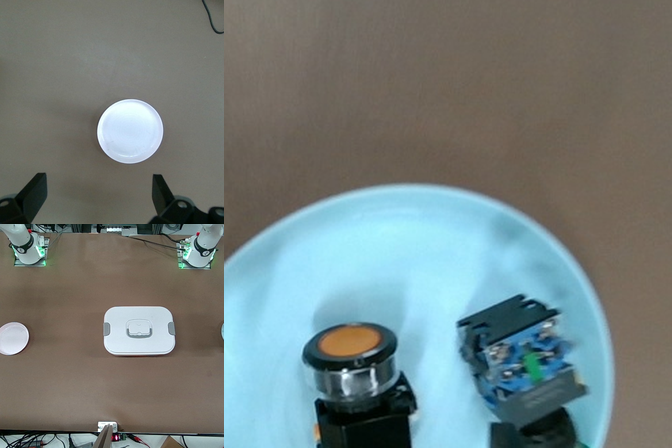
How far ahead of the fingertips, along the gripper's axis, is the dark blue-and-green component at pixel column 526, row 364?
Approx. 0.035 meters.
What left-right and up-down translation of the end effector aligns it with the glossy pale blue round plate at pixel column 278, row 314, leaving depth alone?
Left by 0.028 meters / up by 0.030 meters.
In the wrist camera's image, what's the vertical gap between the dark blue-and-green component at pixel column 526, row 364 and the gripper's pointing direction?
Up by 0.012 meters.
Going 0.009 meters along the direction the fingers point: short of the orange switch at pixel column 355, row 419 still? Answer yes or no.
Yes.
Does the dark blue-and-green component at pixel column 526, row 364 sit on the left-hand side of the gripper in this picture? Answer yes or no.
No.
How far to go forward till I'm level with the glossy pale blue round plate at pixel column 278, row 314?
Approx. 0.040 meters.
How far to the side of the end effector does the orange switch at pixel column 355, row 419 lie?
Right by 0.003 meters.
